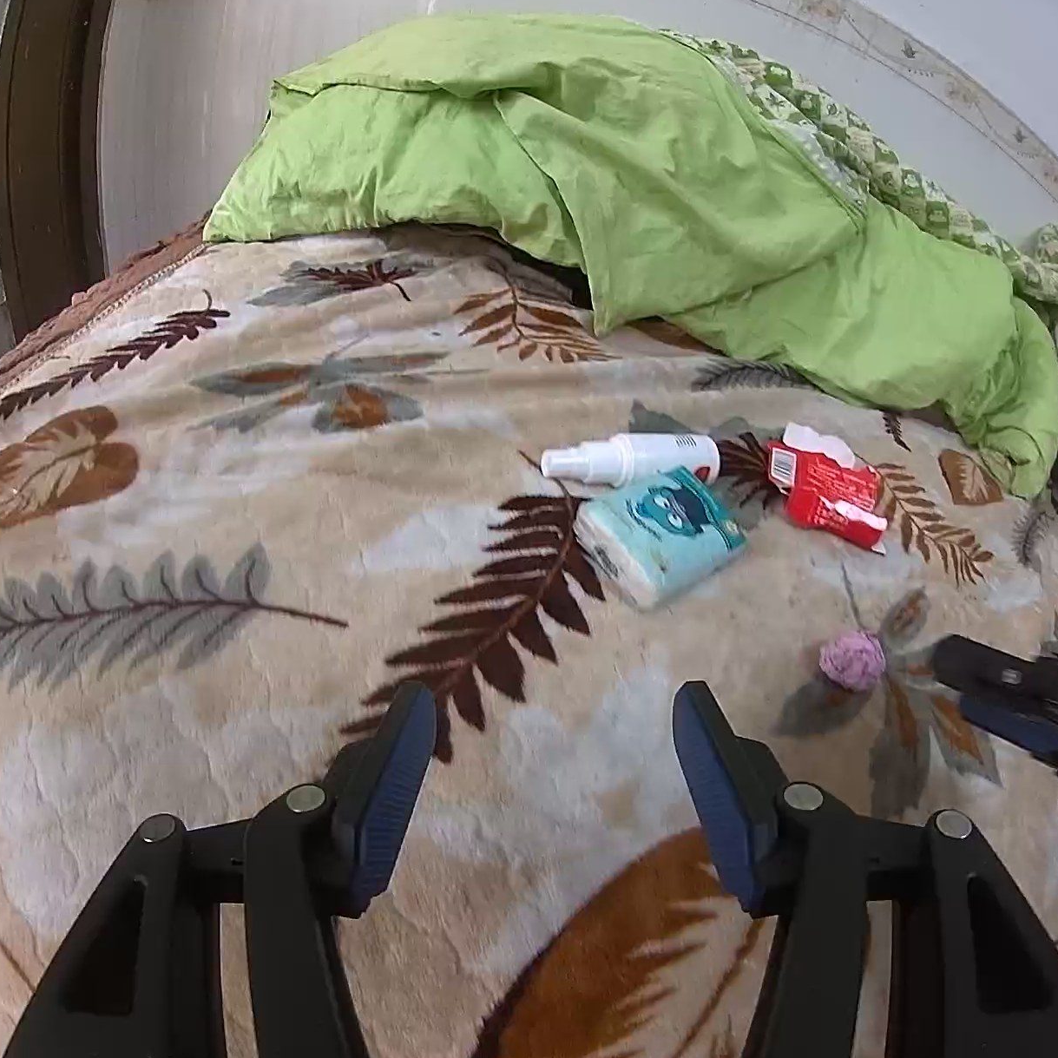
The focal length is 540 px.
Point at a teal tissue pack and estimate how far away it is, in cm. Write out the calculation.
Location: (660, 535)
Opposite edges: (628, 485), (690, 585)
Apparent span = sqrt((690 - 628)**2 + (585 - 485)**2) = 118 px
Real span ~ 5.4 cm
Depth = focal length * real span / apparent span = 540 * 5.4 / 118 = 24.7 cm
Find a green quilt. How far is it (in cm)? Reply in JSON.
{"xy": [670, 166], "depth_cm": 35.4}
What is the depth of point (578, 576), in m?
0.23
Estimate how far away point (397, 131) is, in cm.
35.6
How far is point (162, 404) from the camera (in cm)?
24.5
